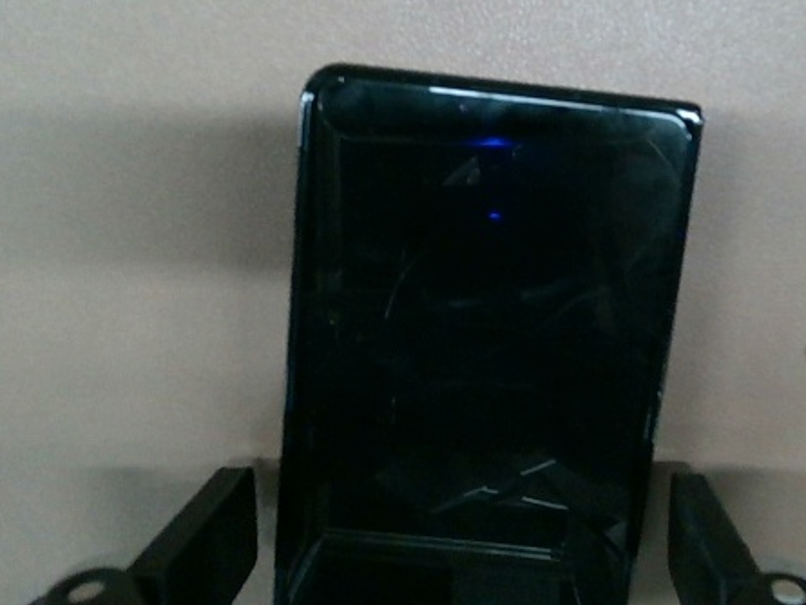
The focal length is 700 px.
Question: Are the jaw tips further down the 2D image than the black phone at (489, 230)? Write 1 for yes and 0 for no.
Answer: 1

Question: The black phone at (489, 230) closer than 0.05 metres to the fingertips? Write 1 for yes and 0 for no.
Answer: 0

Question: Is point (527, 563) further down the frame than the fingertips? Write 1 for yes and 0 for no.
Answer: 1

